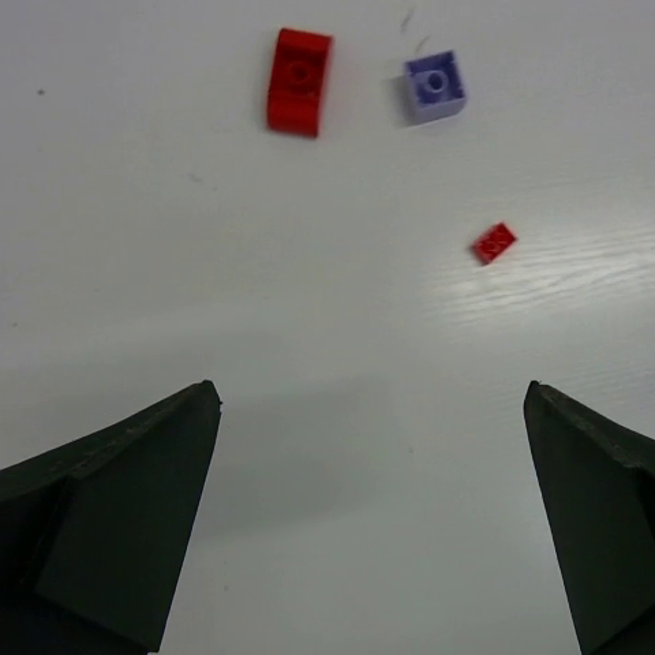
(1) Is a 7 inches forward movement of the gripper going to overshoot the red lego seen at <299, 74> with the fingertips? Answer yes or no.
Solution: No
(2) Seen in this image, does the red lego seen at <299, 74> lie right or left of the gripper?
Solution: Left
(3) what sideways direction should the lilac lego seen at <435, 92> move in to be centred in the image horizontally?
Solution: Left
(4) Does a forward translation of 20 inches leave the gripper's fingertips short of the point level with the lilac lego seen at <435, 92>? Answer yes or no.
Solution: No
